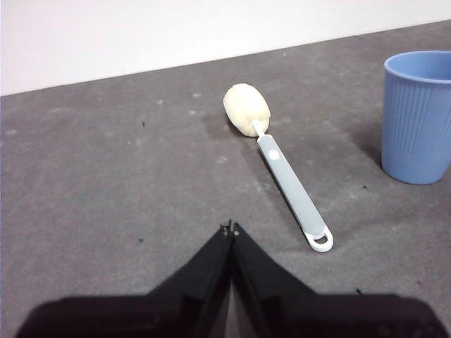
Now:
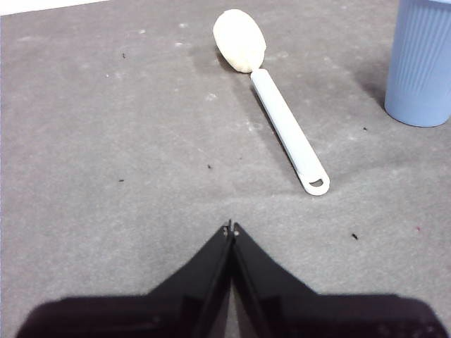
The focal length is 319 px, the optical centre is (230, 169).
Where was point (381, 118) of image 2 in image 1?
[379, 177]
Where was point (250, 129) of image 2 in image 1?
[258, 189]
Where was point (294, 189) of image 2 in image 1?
[301, 246]
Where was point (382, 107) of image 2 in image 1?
[380, 166]
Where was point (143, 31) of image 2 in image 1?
[161, 101]
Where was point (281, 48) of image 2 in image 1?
[285, 113]
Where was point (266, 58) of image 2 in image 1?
[271, 123]
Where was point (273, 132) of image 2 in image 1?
[279, 192]
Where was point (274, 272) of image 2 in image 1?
on the gripper
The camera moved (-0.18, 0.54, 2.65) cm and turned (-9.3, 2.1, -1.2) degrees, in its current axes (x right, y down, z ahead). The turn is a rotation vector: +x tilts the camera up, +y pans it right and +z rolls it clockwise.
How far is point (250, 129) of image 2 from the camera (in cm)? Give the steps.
Match in image 1: (258, 189)
Lens distortion: small
With the camera's turn undone = (258, 189) rotated by (9.3, -2.1, 1.2) degrees = (246, 138)
Parallax in y = 138 − 129 = 9 px, too small to triangulate
Estimated depth ≈ 29.9 cm
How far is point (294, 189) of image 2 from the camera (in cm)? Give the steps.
Match in image 1: (301, 246)
Lens distortion: small
With the camera's turn undone = (301, 246) rotated by (9.3, -2.1, 1.2) degrees = (286, 194)
Parallax in x = 286 − 294 = -8 px, too small to triangulate
Estimated depth ≈ 24.2 cm
